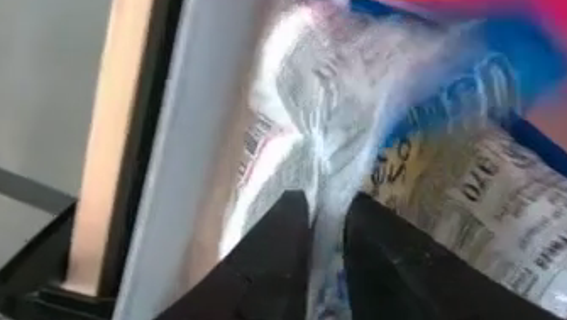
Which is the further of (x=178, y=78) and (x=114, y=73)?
(x=114, y=73)

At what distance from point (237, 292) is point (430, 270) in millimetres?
25

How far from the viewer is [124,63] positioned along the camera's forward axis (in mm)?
216

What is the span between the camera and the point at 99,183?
0.24 m

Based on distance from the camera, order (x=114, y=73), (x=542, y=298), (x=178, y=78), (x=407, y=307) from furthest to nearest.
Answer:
(x=114, y=73)
(x=178, y=78)
(x=542, y=298)
(x=407, y=307)

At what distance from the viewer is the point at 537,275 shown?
11.8 centimetres

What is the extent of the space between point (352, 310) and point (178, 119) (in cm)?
9.0

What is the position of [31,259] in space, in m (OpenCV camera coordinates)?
(-0.125, 0.049, 0.273)

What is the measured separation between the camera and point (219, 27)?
153 mm

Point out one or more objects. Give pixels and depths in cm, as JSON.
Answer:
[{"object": "blue-trimmed packet", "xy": [440, 154], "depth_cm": 12.4}]

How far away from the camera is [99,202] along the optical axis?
9.64 inches

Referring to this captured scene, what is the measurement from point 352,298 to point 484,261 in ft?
0.14

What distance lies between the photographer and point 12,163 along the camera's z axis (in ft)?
4.20

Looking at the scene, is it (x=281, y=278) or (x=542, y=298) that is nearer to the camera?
(x=281, y=278)

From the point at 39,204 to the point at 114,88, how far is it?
3.992ft

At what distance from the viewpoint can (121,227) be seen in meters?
0.24

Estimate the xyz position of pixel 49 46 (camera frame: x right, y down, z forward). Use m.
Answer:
(-0.494, -0.240, 1.135)

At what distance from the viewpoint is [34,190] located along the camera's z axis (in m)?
1.30
